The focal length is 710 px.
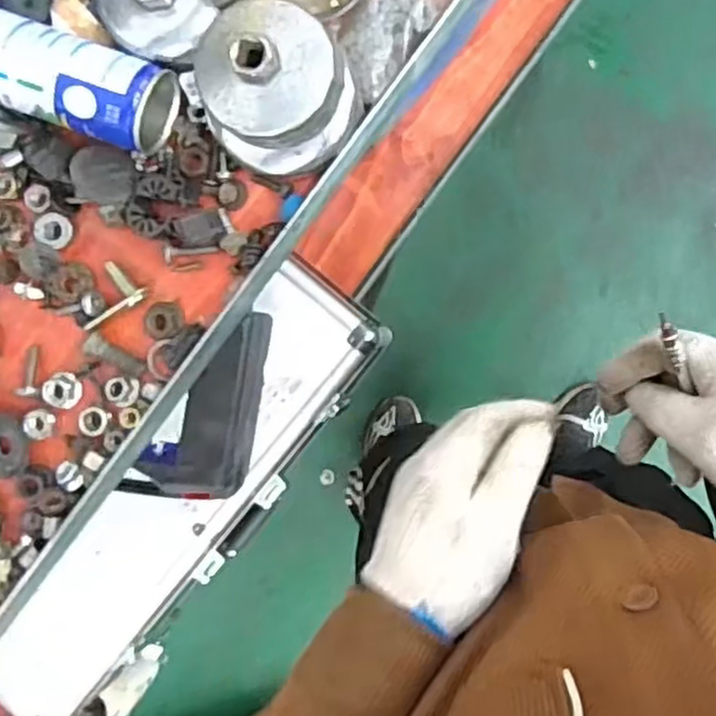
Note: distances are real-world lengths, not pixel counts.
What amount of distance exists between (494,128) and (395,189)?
48.5 centimetres

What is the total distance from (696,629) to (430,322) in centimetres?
120.2

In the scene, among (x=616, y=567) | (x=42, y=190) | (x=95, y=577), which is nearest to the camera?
(x=616, y=567)

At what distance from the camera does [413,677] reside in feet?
1.220

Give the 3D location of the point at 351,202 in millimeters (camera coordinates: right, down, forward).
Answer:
(-6, -219, 976)

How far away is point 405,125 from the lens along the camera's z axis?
3.140 feet

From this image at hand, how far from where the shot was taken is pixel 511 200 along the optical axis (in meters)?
1.387

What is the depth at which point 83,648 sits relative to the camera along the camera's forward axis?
924mm

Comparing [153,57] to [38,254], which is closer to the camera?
[153,57]

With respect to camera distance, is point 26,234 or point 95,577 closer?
point 26,234

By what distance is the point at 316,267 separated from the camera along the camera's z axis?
0.985 m

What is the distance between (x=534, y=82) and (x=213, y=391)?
0.934 meters

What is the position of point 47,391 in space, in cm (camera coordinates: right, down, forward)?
(-18.8, 1.7, 48.3)

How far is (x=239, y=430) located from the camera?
30.99 inches

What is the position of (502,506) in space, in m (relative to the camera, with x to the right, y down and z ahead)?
(0.082, 0.081, 0.395)

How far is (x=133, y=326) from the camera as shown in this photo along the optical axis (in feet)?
1.569

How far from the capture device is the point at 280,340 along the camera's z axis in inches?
33.11

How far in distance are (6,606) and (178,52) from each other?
35.2 cm

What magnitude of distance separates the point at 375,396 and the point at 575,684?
4.016 ft

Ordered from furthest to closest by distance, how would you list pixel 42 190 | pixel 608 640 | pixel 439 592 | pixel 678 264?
pixel 678 264 > pixel 42 190 > pixel 439 592 > pixel 608 640

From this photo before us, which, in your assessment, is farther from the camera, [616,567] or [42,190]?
[42,190]

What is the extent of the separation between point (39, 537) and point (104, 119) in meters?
0.259

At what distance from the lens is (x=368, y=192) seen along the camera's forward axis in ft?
3.200
